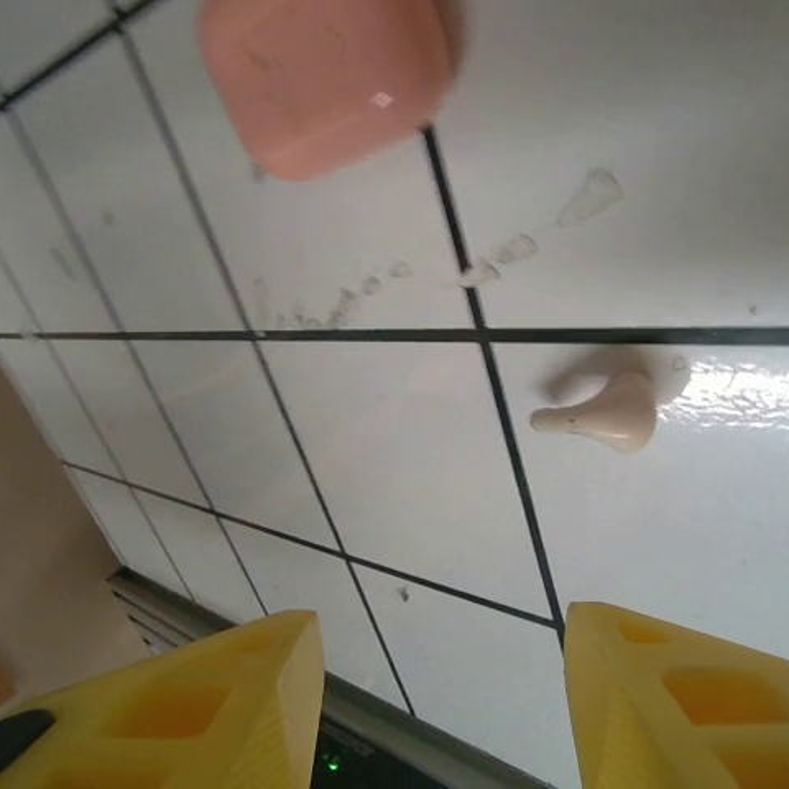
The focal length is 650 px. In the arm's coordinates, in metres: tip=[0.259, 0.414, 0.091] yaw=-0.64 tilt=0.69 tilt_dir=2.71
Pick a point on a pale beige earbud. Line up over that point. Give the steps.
Pale beige earbud: at (618, 418)
Going straight down, the gripper lands at: (633, 427)
Offset right in the image ≈ -0.003 m
Offset up in the image ≈ 0.001 m
Image right, in the arm's axes = (cos(yaw), sin(yaw)) = (cos(-0.64), sin(-0.64)) = (0.802, -0.597)
Image up, in the arm's axes = (-sin(yaw), cos(yaw)) = (0.597, 0.802)
Move = offset right * image right + offset up * image up = -0.003 * (0.802, -0.597) + 0.001 * (0.597, 0.802) = (-0.002, 0.003) m
Target = tip + move = (0.259, 0.414) + (-0.002, 0.003) = (0.257, 0.417) m
Length of the move = sqrt((-0.002)^2 + 0.003^2) = 0.004 m
Lined up before moving (within 0.02 m)? 0.004 < 0.02, so yes
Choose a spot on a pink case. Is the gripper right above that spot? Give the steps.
Pink case: at (322, 81)
Going straight down, the gripper lands at: (633, 427)
Offset right in the image ≈ -0.070 m
Offset up in the image ≈ 0.062 m
Image right, in the arm's axes = (cos(yaw), sin(yaw)) = (cos(-0.64), sin(-0.64)) = (0.802, -0.597)
Image up, in the arm's axes = (-sin(yaw), cos(yaw)) = (0.597, 0.802)
Move = offset right * image right + offset up * image up = -0.070 * (0.802, -0.597) + 0.062 * (0.597, 0.802) = (-0.019, 0.092) m
Target = tip + move = (0.259, 0.414) + (-0.019, 0.092) = (0.240, 0.506) m
Length of the move = sqrt((-0.019)^2 + 0.092^2) = 0.094 m
Lined up (within 0.02 m)? 0.094 >= 0.02, so no
